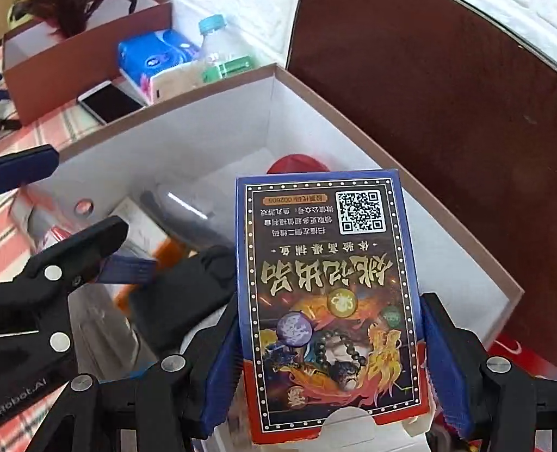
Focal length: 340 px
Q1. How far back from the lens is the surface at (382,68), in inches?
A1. About 8.3in from the camera.

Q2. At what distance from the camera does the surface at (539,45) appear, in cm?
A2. I'd estimate 12.6cm.

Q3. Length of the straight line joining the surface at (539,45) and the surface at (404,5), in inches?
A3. The distance is about 3.5in.

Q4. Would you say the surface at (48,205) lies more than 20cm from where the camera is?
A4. Yes.

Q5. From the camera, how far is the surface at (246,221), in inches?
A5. About 4.3in.

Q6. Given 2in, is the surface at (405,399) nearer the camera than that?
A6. No.

